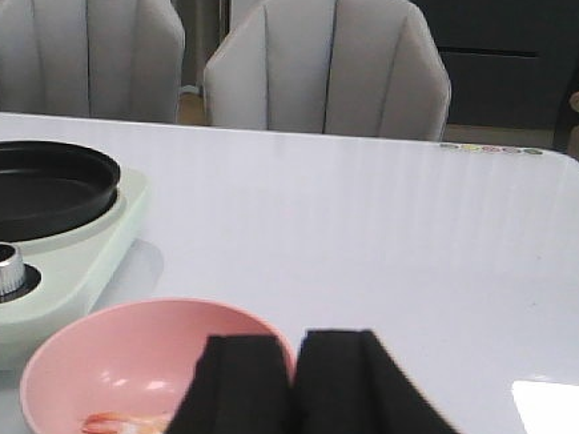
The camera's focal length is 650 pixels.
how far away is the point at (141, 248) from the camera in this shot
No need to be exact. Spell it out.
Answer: Five hundred seventy-one millimetres
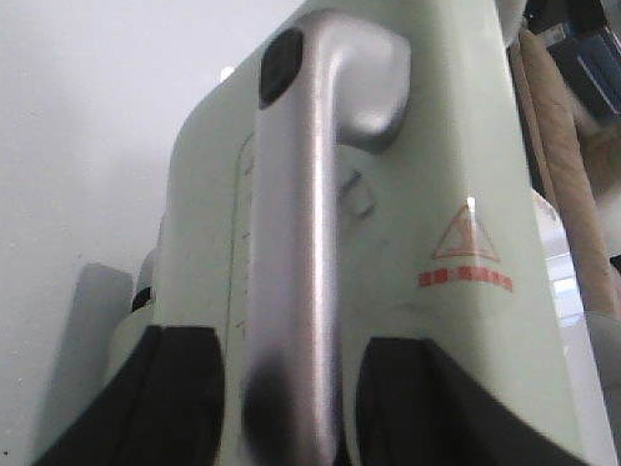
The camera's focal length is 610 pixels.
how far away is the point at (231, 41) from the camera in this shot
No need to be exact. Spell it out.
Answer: Five hundred five millimetres
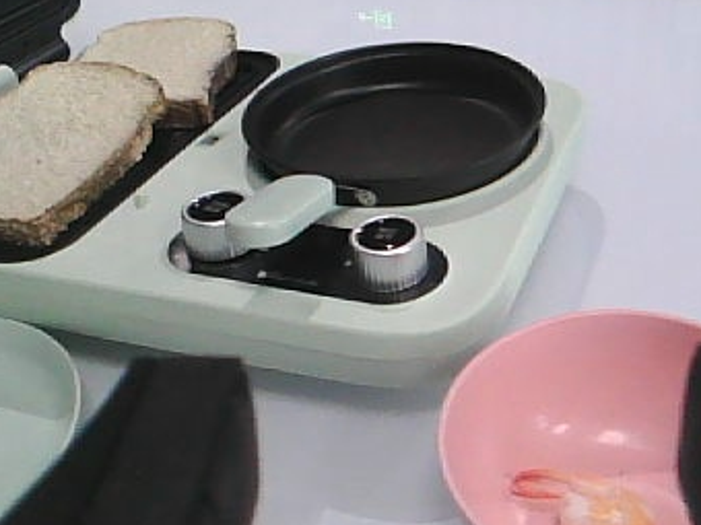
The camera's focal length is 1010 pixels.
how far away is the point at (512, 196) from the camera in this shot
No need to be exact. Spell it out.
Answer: Four hundred eighty-six millimetres
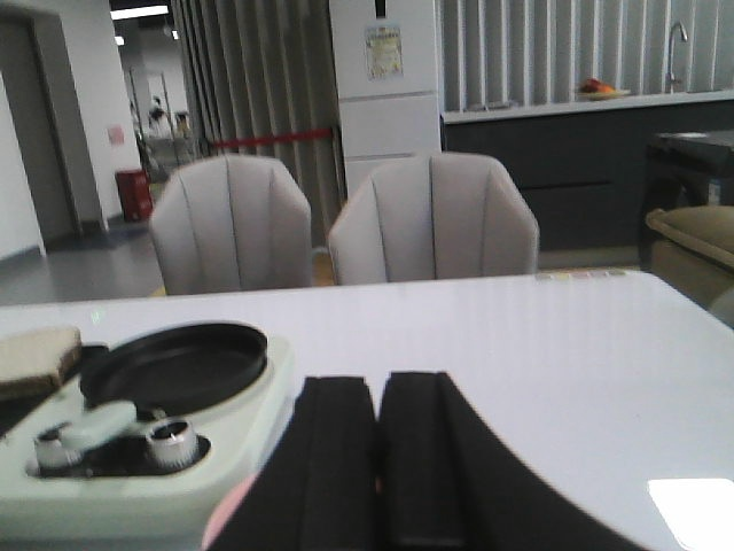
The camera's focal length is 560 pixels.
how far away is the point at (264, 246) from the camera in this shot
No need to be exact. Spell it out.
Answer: One thousand eight hundred twelve millimetres
